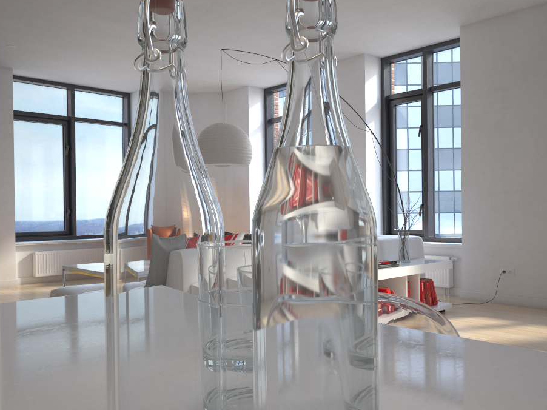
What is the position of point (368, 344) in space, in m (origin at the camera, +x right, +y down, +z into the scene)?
(0.05, 0.07, 0.26)

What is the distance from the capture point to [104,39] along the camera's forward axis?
6256 millimetres

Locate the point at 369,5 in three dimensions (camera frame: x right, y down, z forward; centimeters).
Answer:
(93, -195, 529)

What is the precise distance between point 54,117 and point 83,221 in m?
1.66

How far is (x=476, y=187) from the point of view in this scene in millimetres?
5793

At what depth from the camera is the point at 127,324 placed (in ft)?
0.88

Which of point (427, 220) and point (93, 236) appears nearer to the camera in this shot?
point (427, 220)

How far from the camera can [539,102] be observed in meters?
5.32

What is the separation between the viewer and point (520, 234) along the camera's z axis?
545 cm

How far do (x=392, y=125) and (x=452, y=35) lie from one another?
133 cm

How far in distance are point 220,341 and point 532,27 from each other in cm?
600

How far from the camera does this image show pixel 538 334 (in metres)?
4.20

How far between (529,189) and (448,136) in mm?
1414

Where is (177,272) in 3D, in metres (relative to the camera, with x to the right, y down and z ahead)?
(-0.05, 0.03, 0.27)

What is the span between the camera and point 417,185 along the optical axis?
686cm

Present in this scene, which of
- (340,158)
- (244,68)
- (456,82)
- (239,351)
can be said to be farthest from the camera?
(244,68)

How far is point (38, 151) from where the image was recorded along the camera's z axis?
8.12 meters

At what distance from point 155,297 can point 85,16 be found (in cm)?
590

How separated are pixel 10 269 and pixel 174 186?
315 inches

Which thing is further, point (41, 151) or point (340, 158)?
point (41, 151)

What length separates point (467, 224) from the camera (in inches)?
231

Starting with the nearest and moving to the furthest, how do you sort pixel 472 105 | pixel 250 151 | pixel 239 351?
pixel 239 351 → pixel 250 151 → pixel 472 105

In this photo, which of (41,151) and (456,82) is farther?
(41,151)
